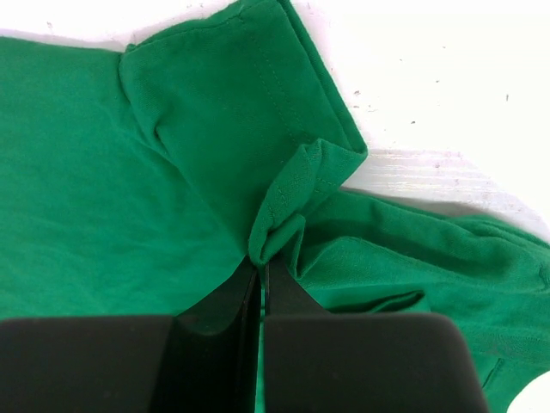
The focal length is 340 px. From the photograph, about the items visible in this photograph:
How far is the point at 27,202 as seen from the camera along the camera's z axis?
190 millimetres

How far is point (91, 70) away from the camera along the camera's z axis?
0.146 m

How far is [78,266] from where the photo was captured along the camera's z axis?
0.206 m

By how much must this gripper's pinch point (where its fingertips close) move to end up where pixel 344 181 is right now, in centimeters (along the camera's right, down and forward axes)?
(3.5, -3.2, 0.1)

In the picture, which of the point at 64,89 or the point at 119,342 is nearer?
the point at 119,342

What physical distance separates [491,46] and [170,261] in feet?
0.591

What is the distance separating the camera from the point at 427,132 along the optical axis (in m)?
0.144

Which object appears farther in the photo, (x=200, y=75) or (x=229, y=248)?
(x=229, y=248)

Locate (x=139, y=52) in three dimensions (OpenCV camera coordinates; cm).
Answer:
(-5.6, -6.4, 13.6)

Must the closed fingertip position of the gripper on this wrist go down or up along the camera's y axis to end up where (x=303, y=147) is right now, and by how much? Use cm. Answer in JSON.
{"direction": "up", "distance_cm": 4.5}

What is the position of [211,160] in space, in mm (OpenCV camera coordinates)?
(-29, -22, 152)

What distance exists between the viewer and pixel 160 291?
205 millimetres

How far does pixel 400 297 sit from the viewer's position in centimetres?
17.3

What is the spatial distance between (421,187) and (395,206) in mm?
15

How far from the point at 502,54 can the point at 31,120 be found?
209 millimetres

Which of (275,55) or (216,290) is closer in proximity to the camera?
(216,290)

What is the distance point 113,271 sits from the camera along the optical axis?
0.667 feet

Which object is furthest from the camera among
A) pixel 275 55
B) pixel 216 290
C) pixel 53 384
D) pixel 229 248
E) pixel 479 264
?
pixel 229 248

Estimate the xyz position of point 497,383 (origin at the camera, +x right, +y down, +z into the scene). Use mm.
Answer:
(137, 107, 207)

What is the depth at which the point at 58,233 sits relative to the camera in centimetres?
19.7

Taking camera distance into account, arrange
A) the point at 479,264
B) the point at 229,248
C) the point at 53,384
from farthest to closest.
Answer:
the point at 229,248 > the point at 479,264 > the point at 53,384

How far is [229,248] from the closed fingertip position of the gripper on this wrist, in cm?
3.6

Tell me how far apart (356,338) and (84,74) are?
164 millimetres

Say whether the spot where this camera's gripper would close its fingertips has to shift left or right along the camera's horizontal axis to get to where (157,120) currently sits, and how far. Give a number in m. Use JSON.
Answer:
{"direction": "left", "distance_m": 0.046}

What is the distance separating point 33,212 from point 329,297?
6.88 inches

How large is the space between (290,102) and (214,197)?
0.055 m

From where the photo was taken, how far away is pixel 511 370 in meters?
0.197
